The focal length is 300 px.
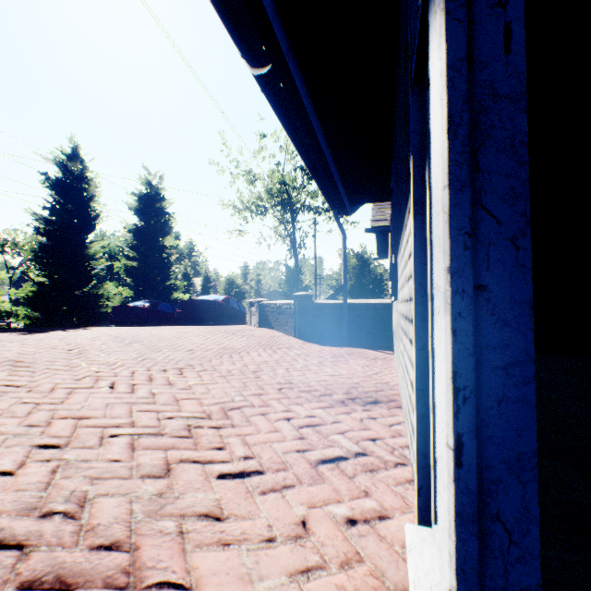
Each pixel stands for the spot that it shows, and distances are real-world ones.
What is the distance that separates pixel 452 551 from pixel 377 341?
6.66 metres

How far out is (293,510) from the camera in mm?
1429

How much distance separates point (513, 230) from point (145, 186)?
2543 centimetres

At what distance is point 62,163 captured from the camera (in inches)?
618

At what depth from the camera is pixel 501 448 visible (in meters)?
0.53

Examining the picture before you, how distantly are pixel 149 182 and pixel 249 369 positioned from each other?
21412 mm

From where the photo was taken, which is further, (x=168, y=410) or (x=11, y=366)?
(x=11, y=366)

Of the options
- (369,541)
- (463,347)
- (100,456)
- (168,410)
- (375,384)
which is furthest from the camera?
(375,384)

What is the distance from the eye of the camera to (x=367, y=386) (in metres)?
3.56

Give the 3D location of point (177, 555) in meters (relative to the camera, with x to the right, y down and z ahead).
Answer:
(-0.46, 1.02, 1.17)

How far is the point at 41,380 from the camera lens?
347cm

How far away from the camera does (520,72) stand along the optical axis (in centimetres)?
55

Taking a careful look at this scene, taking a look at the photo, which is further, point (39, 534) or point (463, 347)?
point (39, 534)

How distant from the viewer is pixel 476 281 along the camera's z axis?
21.4 inches

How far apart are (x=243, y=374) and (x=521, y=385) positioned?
374 cm

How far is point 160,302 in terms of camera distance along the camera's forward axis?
14.2m

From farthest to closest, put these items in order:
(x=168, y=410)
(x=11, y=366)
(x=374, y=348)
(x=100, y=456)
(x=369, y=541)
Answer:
(x=374, y=348), (x=11, y=366), (x=168, y=410), (x=100, y=456), (x=369, y=541)

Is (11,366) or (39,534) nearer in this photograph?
(39,534)

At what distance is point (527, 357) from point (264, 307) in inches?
341

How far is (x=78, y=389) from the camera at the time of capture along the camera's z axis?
3.22 meters

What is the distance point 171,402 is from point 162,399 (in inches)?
5.6

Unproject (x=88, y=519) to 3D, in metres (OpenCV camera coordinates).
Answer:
(-0.94, 1.02, 1.34)

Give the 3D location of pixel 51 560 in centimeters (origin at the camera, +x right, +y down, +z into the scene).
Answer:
(-94, 102, 114)
